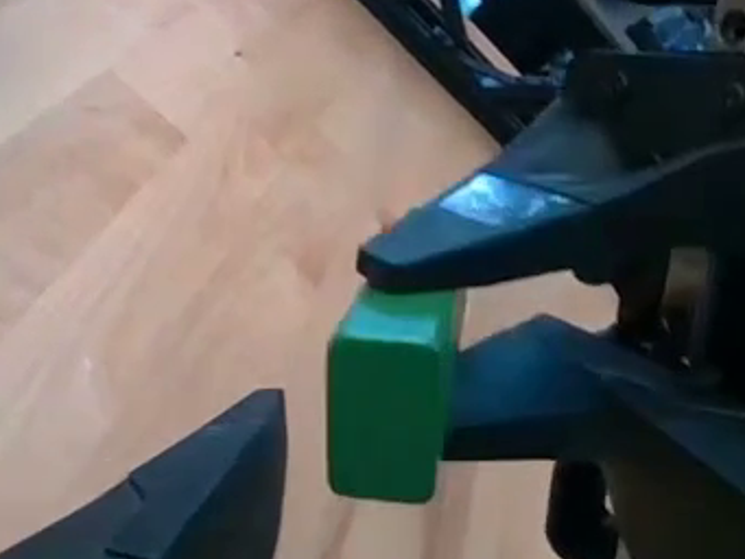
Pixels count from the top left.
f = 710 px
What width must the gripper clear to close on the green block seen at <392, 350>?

16 millimetres

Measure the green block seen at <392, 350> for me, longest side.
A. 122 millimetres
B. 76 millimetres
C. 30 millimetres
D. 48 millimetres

C. 30 millimetres

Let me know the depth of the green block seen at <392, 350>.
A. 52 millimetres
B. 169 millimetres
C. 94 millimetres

C. 94 millimetres

